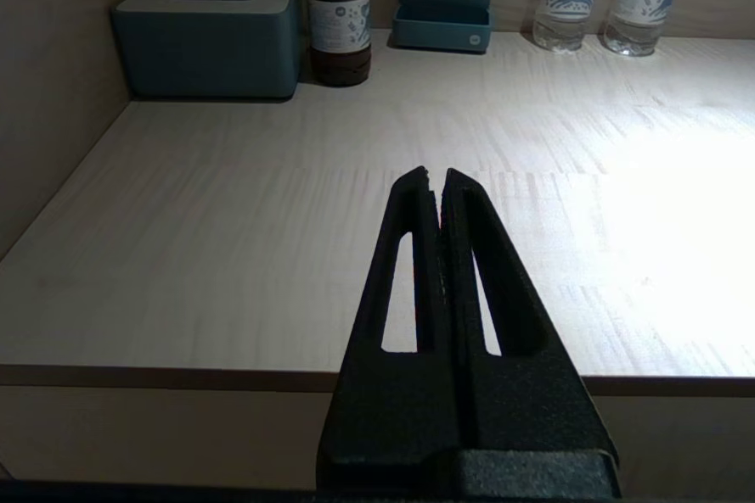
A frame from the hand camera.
**Question:** I need the width of the small white care label at (337, 18).
(A) 0.034 metres
(B) 0.058 metres
**Answer:** B

